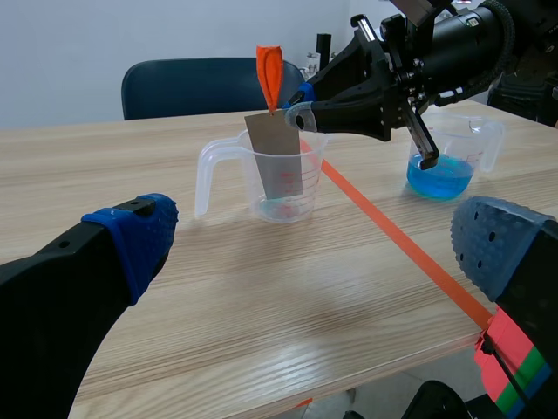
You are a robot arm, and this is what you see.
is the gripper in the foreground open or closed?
it's open
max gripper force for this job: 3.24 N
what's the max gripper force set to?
the max gripper force is set to 3.24 N.
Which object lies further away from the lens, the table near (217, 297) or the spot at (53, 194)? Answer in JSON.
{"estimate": "spot at (53, 194)"}
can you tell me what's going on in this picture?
a robot arm is reaching over a clear plastic jug on a wooden table, with another jug of blue liquid nearby and two gripper fingers in the foreground.
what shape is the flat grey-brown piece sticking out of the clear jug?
roughly rectangular
